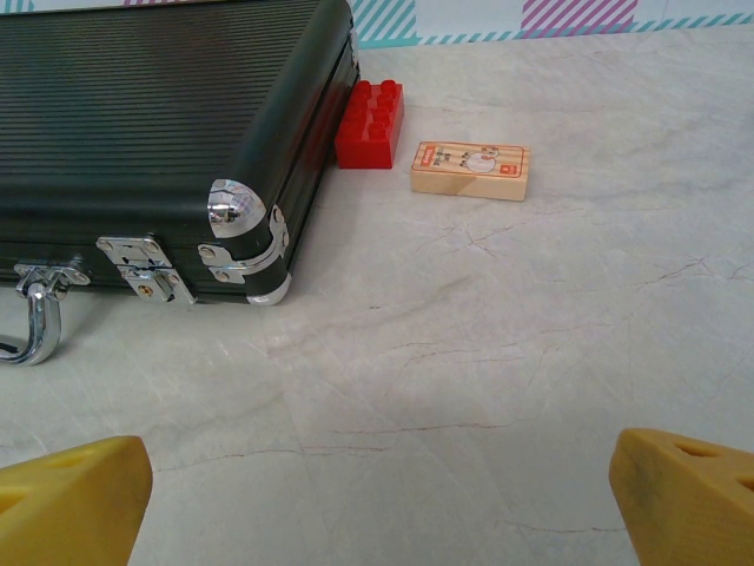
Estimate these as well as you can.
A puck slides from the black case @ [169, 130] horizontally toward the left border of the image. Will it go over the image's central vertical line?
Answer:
no
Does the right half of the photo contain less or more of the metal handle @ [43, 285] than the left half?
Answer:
less
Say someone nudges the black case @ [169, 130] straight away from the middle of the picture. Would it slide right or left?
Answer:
left
